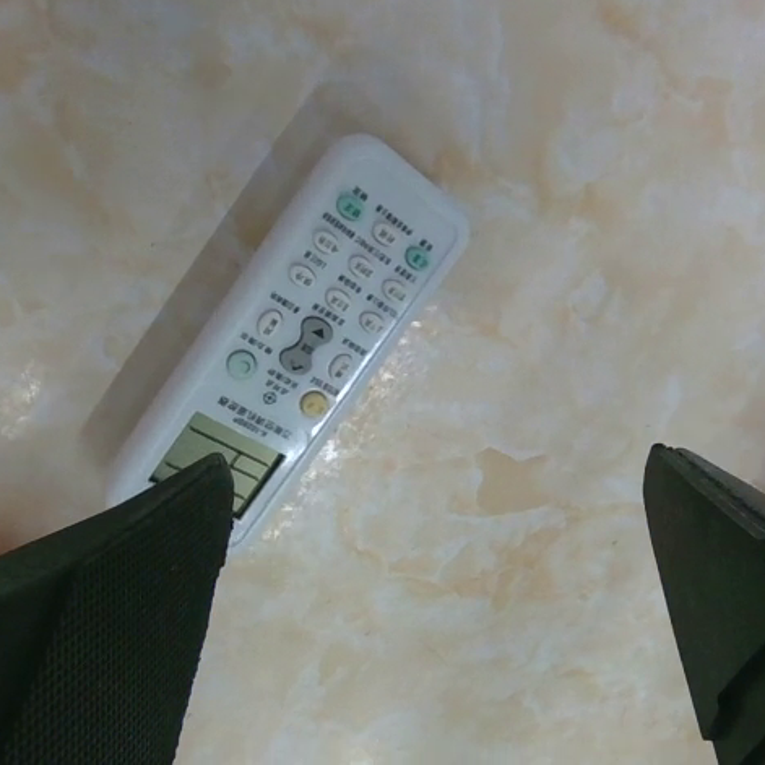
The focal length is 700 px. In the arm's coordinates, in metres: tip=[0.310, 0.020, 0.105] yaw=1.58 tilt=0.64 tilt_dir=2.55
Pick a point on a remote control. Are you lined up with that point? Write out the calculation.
Remote control: at (363, 246)
Spot straight below the gripper: (355, 363)
Offset right in the picture ≈ 0.003 m
Offset up in the picture ≈ 0.035 m
Picture right, in the arm's axes = (cos(yaw), sin(yaw)) = (cos(1.58), sin(1.58)) = (-0.009, 1.000)
Picture up, in the arm's axes = (-sin(yaw), cos(yaw)) = (-1.000, -0.009)
Move = offset right × picture right + offset up × picture up = 0.003 × (-0.009, 1.000) + 0.035 × (-1.000, -0.009) = (-0.035, 0.003) m
New position = tip + move = (0.310, 0.020) + (-0.035, 0.003) = (0.275, 0.023) m
Distance to move = √((-0.035)² + 0.003²) = 0.035 m
Lined up (within 0.02 m)? 0.035 ≥ 0.02, so no
